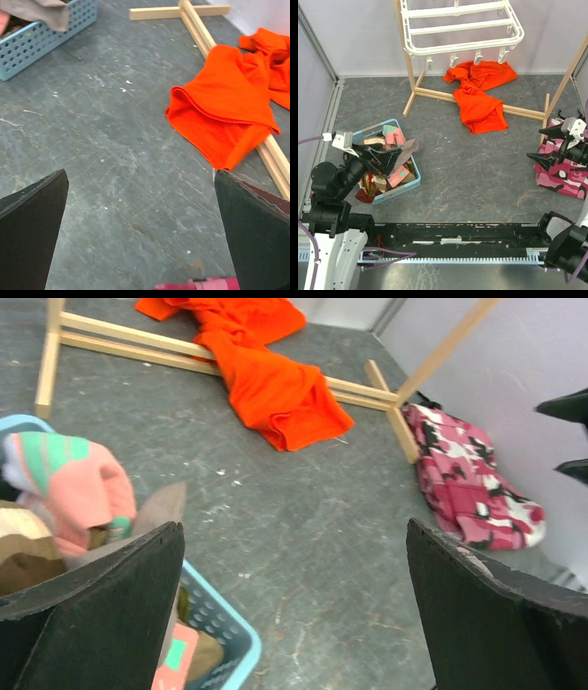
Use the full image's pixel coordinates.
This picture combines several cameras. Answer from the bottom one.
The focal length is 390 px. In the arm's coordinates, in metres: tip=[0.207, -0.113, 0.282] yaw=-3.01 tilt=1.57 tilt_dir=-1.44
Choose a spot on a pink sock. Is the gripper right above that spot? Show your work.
Pink sock: at (80, 490)
Where the gripper would land: (178, 654)
Gap right in the image ≈ -0.094 m
Gap up in the image ≈ 0.070 m
Image right, in the arm's axes = (cos(yaw), sin(yaw)) = (cos(-3.01), sin(-3.01)) = (-0.991, -0.131)
Image up, in the arm's axes = (-sin(yaw), cos(yaw)) = (0.131, -0.991)
Move = gap right * image right + gap up * image up = -0.094 * (-0.991, -0.131) + 0.070 * (0.131, -0.991) = (0.102, -0.057) m
New position = tip + move = (0.207, -0.113) + (0.102, -0.057) = (0.309, -0.170) m
Distance to move = sqrt(0.102^2 + (-0.057)^2) = 0.117 m
Lined up (within 0.02 m)? 0.117 >= 0.02, so no
